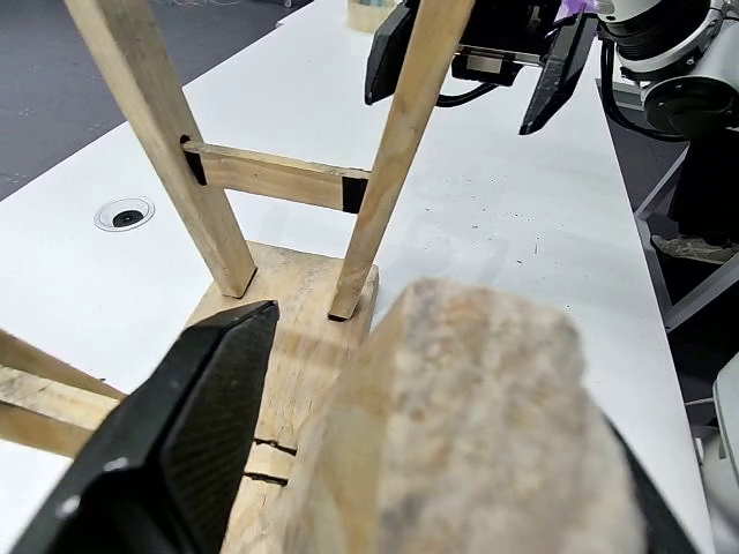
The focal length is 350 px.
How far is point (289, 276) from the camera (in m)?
0.317
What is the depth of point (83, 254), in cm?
34.9
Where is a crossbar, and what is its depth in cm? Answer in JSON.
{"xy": [276, 177], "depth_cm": 20.5}
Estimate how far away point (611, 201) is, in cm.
47.7
